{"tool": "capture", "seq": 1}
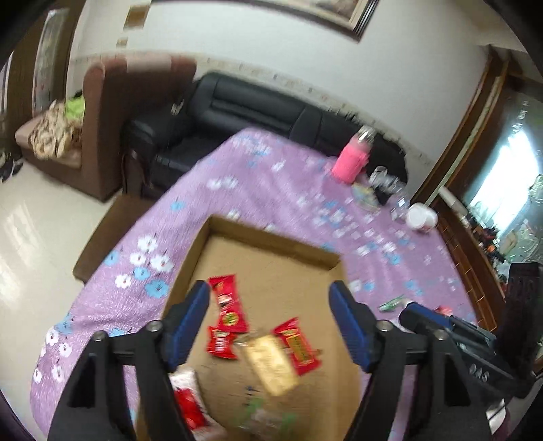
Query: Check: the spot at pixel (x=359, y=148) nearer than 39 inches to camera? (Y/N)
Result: Y
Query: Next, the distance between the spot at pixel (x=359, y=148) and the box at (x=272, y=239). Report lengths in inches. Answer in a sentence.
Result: The spot at pixel (x=359, y=148) and the box at (x=272, y=239) sit about 17.5 inches from each other.
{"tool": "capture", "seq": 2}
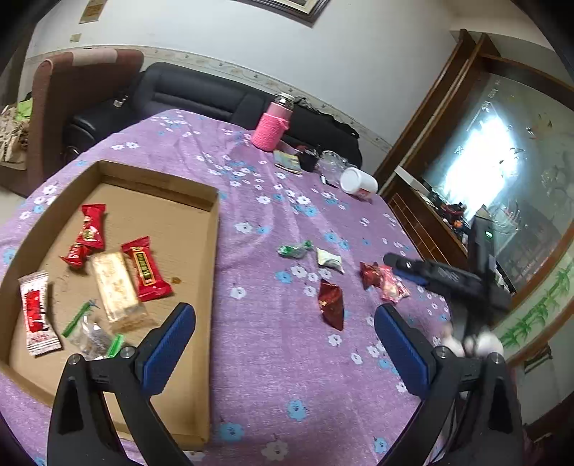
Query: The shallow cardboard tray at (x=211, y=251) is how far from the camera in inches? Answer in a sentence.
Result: The distance from the camera to the shallow cardboard tray at (x=211, y=251) is 9.0 inches.
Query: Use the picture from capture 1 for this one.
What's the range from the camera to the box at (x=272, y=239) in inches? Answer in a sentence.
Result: As far as I can tell, the box at (x=272, y=239) is 11.6 inches from the camera.
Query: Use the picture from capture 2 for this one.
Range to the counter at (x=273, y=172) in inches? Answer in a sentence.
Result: The counter at (x=273, y=172) lies at roughly 20.2 inches from the camera.
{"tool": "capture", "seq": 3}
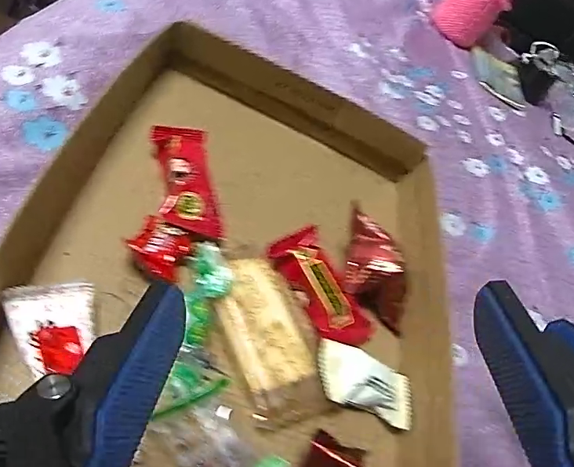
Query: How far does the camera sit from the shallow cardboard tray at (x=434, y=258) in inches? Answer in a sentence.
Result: The distance between the lens and the shallow cardboard tray at (x=434, y=258) is 11.2 inches.
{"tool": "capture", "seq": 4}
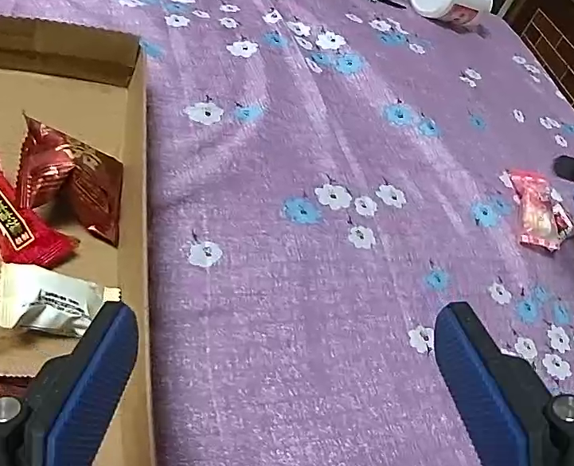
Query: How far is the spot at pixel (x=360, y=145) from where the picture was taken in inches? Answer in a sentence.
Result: The distance between the lens and the spot at pixel (x=360, y=145) is 14.9 inches.
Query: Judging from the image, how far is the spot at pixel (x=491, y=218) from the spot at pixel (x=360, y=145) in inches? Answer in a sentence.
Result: The spot at pixel (x=360, y=145) lies at a distance from the spot at pixel (x=491, y=218) of about 4.9 inches.
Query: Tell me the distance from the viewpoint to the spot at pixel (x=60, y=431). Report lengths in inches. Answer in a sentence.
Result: Looking through the camera, the spot at pixel (x=60, y=431) is about 2.9 inches away.
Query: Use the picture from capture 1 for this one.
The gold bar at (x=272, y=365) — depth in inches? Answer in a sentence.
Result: The distance between the camera and the gold bar at (x=272, y=365) comes out to 7.0 inches.
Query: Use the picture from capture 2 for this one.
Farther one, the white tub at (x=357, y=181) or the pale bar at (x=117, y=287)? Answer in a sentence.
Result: When the white tub at (x=357, y=181) and the pale bar at (x=117, y=287) are compared by camera distance, the farther is the white tub.
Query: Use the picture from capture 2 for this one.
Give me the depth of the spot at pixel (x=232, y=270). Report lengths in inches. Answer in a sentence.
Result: The photo places the spot at pixel (x=232, y=270) at a depth of 10.4 inches.
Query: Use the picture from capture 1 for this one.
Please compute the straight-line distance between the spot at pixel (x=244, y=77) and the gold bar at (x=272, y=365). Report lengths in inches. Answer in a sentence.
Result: distance from the spot at pixel (x=244, y=77) to the gold bar at (x=272, y=365) is roughly 71.2 inches
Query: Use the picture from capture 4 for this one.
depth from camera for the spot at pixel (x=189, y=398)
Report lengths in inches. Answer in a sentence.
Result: As far as I can tell, the spot at pixel (x=189, y=398) is 8.2 inches from the camera.
